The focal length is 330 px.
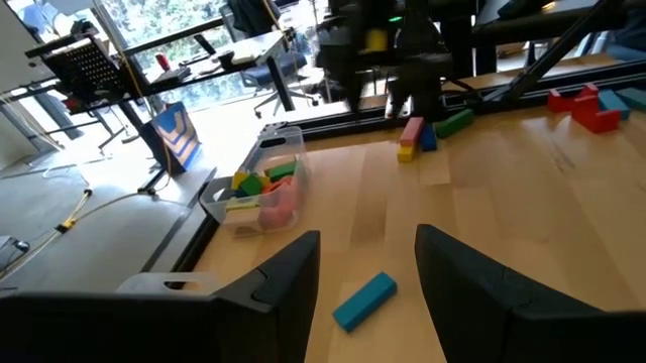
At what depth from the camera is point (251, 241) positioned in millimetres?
509

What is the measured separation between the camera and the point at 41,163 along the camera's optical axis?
155.64 inches

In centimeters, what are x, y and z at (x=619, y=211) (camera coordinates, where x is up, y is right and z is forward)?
(-3.0, 33.3, 36.7)

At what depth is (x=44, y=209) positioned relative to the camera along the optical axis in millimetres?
2991

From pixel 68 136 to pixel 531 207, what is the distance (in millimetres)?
4870

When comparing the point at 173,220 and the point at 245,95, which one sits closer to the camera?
the point at 173,220

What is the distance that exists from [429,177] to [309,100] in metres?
2.644

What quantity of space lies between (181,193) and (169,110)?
2.659ft

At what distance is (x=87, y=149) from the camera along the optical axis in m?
3.781

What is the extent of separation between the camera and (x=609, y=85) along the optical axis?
526 millimetres

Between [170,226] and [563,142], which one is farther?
[170,226]

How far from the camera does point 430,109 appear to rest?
62.0 cm

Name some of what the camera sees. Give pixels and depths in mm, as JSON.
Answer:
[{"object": "blue block", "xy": [364, 300], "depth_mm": 356}]

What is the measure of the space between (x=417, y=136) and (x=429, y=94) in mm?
99

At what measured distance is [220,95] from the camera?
11.691ft

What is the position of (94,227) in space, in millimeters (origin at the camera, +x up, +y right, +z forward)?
(-327, -1774, 2476)

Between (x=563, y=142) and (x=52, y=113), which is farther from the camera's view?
(x=52, y=113)

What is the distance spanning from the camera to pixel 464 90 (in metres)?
0.677
